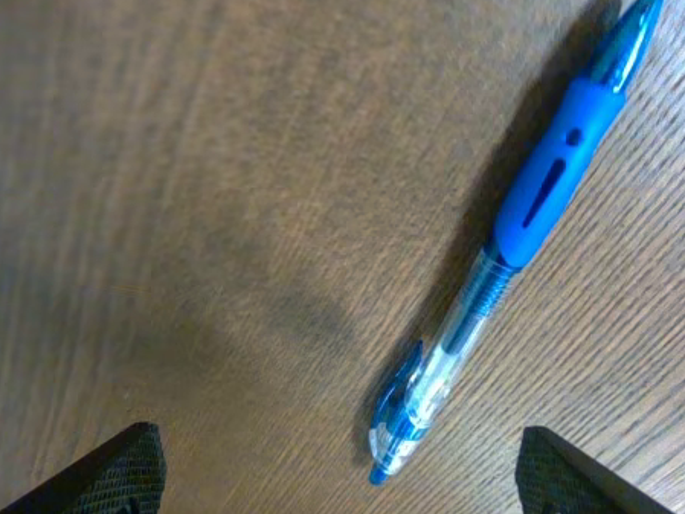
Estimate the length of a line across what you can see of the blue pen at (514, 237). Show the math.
Actual size ≈ 1.1 cm
Endpoints: (495, 226), (536, 251)
Size in the image = √((536 − 495)² + (251 − 226)²) = 48 px
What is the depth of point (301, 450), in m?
0.166
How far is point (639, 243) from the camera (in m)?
0.119
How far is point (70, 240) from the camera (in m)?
0.132
